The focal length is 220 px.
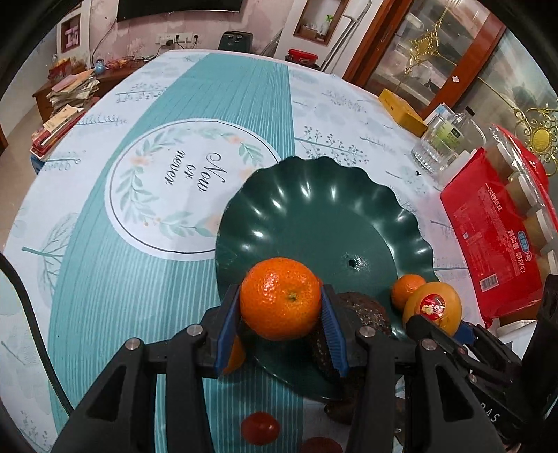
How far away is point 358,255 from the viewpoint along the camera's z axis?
0.206m

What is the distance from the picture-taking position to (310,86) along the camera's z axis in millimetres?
413

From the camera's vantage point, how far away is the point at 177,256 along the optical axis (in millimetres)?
162

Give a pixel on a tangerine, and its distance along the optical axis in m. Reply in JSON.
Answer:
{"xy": [280, 303], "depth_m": 0.098}

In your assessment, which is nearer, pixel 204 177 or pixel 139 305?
pixel 139 305

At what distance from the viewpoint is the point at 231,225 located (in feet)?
0.540

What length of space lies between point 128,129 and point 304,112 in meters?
0.286

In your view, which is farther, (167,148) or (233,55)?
(233,55)

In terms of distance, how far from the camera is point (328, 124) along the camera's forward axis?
0.332 metres

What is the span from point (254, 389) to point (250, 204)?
0.497 ft

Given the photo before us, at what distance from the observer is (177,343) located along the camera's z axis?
0.224 ft

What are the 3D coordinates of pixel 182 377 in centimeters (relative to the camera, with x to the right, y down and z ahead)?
(-3.1, 4.5, 5.3)

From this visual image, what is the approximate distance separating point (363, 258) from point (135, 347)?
8.05 inches

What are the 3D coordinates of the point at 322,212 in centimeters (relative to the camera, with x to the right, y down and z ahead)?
(4.6, -2.6, 21.9)

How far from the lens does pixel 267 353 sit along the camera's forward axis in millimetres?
128

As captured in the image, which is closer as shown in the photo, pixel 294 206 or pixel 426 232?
pixel 294 206

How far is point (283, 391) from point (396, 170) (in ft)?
1.216

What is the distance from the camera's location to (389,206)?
239 millimetres
